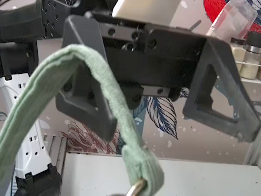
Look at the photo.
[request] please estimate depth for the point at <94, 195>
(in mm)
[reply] 681
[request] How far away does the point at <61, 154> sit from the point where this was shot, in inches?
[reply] 31
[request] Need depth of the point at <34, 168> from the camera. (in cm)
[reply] 50
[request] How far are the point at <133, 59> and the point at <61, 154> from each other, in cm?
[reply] 67
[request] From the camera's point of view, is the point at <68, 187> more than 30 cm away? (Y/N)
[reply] Y
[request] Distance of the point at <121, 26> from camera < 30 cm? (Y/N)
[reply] Y
